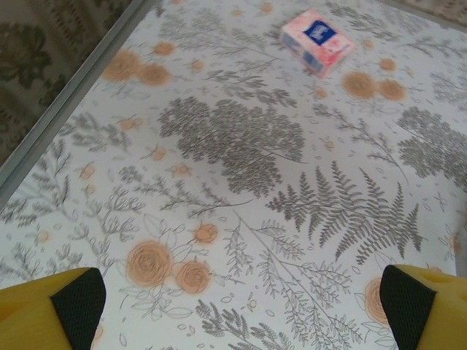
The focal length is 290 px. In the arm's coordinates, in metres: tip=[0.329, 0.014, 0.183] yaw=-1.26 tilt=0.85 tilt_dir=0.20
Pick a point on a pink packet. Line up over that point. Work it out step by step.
Pink packet: at (317, 43)
Going straight down, the gripper lands at: (218, 287)
Error right in the picture ≈ 0.108 m
Error up in the picture ≈ 0.256 m
Picture right, in the arm's axes = (cos(yaw), sin(yaw)) = (cos(-1.26), sin(-1.26)) = (0.306, -0.952)
Picture up, in the arm's axes = (-sin(yaw), cos(yaw)) = (0.952, 0.306)
Move = error right × picture right + error up × picture up = 0.108 × (0.306, -0.952) + 0.256 × (0.952, 0.306) = (0.277, -0.024) m
Target = tip + move = (0.329, 0.014) + (0.277, -0.024) = (0.606, -0.010) m
Distance to move = √(0.277² + (-0.024)²) = 0.278 m
Lined up already (within 0.02 m)? 0.278 ≥ 0.02, so no
